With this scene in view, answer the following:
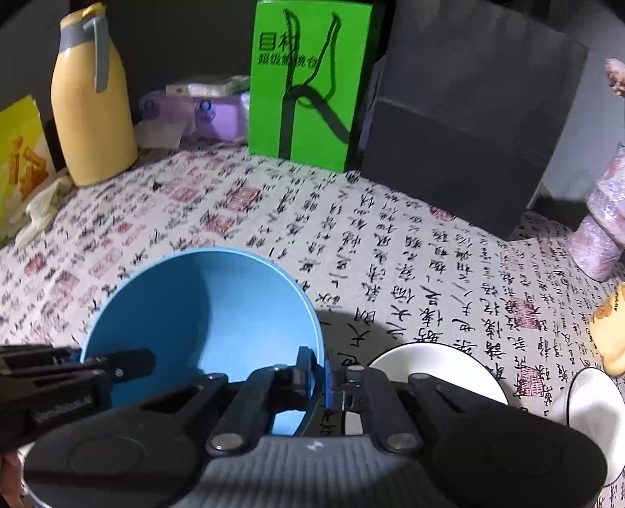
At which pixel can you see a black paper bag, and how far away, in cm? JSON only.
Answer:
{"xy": [468, 114], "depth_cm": 33.1}

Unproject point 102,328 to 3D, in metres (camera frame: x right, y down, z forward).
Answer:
(-0.130, 0.042, 0.147)

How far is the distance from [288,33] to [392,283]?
15.09 inches

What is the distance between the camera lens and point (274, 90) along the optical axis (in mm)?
420

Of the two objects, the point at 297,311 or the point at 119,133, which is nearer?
the point at 297,311

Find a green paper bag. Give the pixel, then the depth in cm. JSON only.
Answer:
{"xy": [307, 82], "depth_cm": 39.7}

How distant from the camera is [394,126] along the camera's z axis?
1.295ft

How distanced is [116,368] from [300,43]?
44.7 cm

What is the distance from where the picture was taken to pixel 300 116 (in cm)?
43.6

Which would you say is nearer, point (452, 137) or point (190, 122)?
point (452, 137)

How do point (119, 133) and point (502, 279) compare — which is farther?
point (119, 133)

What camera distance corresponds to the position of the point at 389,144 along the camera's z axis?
41.5 centimetres

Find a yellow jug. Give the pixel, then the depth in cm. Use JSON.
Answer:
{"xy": [93, 114], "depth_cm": 34.3}

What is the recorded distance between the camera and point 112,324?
0.154m

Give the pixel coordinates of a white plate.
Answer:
(436, 371)

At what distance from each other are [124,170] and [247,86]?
27.5cm

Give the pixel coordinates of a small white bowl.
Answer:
(596,419)

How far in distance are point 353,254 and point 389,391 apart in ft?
0.855

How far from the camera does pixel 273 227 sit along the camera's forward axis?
1.168 ft

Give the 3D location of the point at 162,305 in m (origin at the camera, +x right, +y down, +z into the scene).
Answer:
(-0.102, 0.033, 0.182)

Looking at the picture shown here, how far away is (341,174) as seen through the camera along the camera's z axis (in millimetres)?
471

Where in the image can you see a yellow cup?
[616, 331]

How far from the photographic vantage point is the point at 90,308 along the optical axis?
241mm
